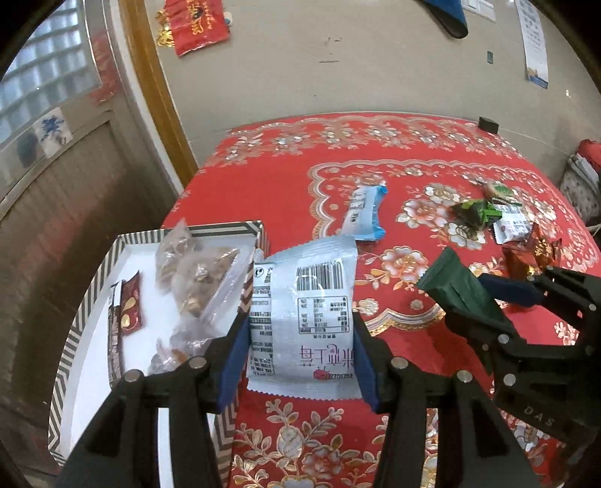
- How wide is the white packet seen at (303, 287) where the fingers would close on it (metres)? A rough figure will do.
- 0.05 metres, roughly.
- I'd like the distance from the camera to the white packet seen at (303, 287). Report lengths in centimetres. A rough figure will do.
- It's roughly 11 centimetres from the lens.
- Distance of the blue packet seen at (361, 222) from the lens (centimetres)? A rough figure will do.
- Roughly 22 centimetres.
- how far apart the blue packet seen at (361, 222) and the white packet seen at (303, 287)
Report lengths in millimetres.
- Roughly 132 millimetres in a straight line.
